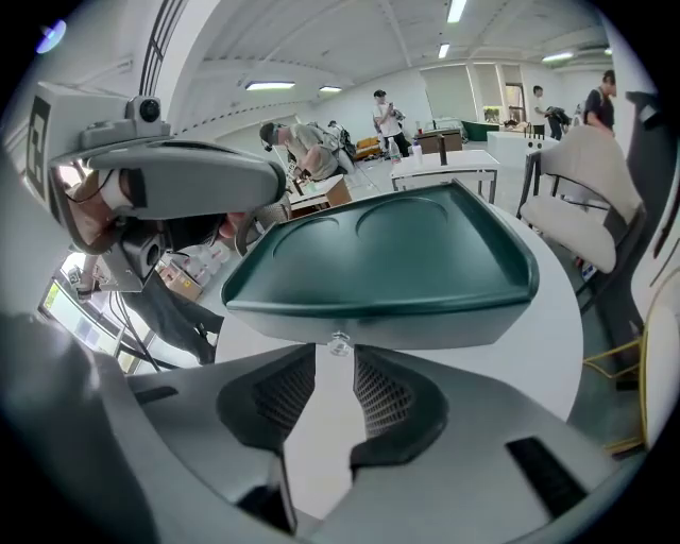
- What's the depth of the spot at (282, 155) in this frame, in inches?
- Looks like 163.4 in.
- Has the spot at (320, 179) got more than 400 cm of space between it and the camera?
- No.
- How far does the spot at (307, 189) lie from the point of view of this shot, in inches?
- 55.3 in.
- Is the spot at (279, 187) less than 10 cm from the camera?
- Yes.
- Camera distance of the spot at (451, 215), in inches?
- Looks like 4.5 in.
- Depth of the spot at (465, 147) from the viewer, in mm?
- Close to 2988 mm.
